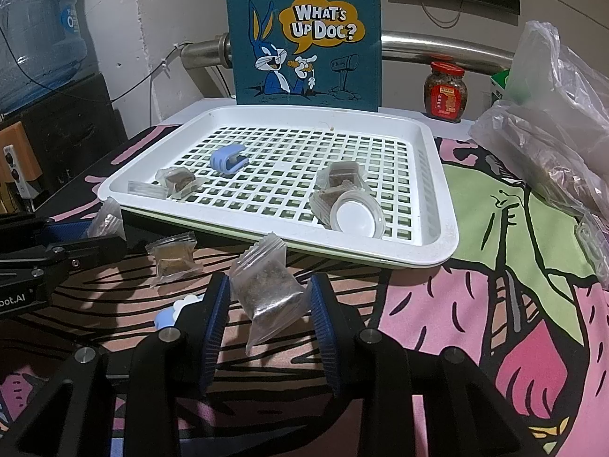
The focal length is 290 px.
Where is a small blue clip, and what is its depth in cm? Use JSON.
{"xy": [224, 161], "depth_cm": 27.5}
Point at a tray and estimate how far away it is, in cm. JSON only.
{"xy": [287, 141], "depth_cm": 35.0}
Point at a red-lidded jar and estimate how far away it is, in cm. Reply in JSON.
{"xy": [446, 95], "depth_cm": 39.7}
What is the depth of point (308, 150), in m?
0.326
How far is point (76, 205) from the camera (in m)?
0.300
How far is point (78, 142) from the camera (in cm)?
44.9
